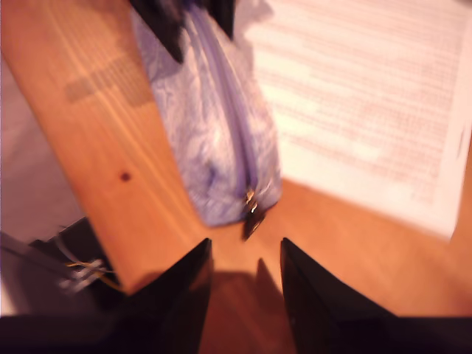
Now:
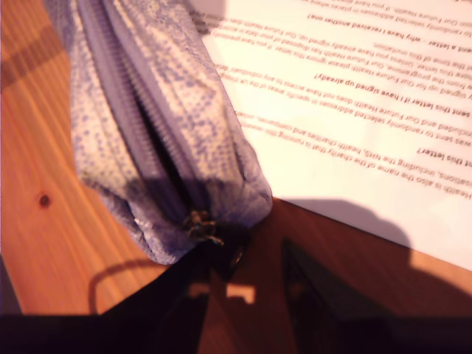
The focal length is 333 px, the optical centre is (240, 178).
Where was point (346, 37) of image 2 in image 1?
[334, 90]
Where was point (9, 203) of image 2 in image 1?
[94, 177]
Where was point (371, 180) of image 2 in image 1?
[352, 172]
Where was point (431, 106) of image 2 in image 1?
[383, 133]
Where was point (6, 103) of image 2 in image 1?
[87, 107]
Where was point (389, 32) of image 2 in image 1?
[358, 90]
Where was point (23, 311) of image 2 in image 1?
[110, 253]
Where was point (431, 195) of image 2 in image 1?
[385, 181]
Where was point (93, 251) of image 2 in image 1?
[167, 211]
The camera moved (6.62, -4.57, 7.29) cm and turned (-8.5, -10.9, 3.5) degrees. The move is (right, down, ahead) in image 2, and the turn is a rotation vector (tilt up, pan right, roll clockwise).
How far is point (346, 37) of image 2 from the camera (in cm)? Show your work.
Same point in image 1: (334, 90)
Lens distortion: small
With the camera's turn undone = (334, 90) rotated by (8.5, 10.9, -3.5) degrees = (407, 16)
Shift in x = 407 - 346 = 61 px
Pixels from centre = 407 - 240 = 167 px
Depth = (focal length · move right - pixels from centre · move ahead) / shift = (333 · 6.62 - 167 · 7.29) / 61 = (2204.46 - 1217.43) / 61 = 987.03 / 61 = 16.2 cm
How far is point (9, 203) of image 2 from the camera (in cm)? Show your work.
Same point in image 1: (94, 177)
Lens distortion: small
With the camera's turn undone = (94, 177) rotated by (8.5, 10.9, -3.5) degrees = (162, 135)
Shift in x = 162 - 9 = 153 px
Pixels from centre = 162 - 240 = -78 px
Depth = (focal length · move right - pixels from centre · move ahead) / shift = (333 · 6.62 - (-78) · 7.29) / 153 = (2204.46 - (-568.62)) / 153 = 2773.08 / 153 = 18.1 cm
